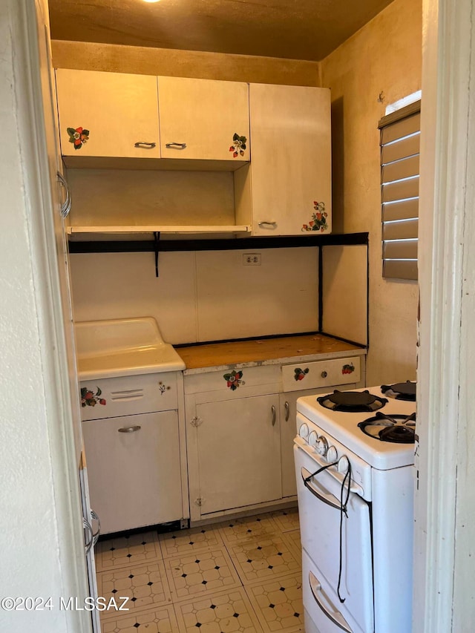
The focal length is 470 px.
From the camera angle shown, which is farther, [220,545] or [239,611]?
[220,545]

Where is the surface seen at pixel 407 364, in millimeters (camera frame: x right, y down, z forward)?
(795, 226, 2182)

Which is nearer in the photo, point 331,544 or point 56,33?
point 331,544

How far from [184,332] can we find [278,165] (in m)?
1.06

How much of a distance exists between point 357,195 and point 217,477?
1.64m

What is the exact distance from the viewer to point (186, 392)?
225 cm

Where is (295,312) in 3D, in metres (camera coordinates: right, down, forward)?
(0.37, -0.03, 2.92)

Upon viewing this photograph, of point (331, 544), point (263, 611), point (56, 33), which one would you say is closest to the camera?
point (331, 544)

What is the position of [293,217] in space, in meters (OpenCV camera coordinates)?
(0.30, -0.52, 2.45)

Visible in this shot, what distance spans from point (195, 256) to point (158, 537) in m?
1.50

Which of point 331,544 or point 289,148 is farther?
point 289,148

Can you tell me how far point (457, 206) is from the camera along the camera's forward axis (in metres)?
0.87

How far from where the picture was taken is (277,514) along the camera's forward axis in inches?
98.4

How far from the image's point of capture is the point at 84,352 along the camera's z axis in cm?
245

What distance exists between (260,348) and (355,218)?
88 centimetres

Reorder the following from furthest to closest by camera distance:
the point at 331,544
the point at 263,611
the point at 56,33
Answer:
the point at 56,33 > the point at 263,611 > the point at 331,544

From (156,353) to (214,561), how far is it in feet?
3.37

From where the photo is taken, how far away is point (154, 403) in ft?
7.24

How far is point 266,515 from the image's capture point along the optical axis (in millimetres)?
2500

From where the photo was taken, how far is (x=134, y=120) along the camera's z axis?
2158 mm

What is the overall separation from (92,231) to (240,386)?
1027mm

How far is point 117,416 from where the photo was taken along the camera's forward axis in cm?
217

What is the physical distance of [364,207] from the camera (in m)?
2.43
